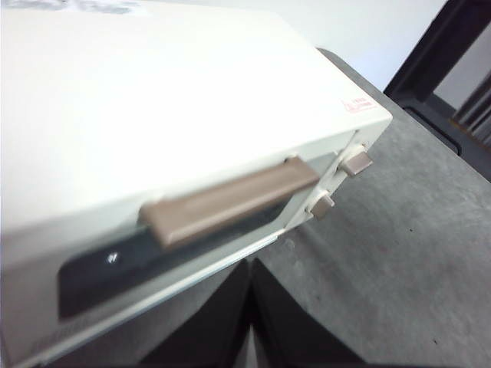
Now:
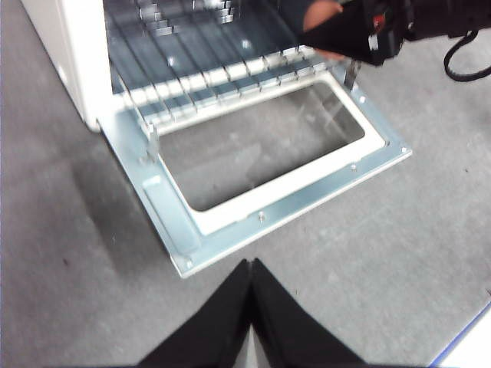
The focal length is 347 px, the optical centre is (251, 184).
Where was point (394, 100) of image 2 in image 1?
[352, 264]
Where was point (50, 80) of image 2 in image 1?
out of view
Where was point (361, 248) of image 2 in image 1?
out of view
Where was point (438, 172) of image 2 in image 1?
[408, 349]
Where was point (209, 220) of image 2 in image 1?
out of view
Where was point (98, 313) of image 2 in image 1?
out of view
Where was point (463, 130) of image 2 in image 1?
[423, 291]
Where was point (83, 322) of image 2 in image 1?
out of view
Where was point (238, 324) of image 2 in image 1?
on the gripper
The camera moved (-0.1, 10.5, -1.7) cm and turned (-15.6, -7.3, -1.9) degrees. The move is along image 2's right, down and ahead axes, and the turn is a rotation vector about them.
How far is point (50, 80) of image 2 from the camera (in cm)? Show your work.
In image 1: out of view, so can't triangulate
Estimated depth ≈ 36.3 cm
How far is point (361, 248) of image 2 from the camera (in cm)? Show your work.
In image 1: out of view, so can't triangulate
Estimated depth ≈ 37.5 cm
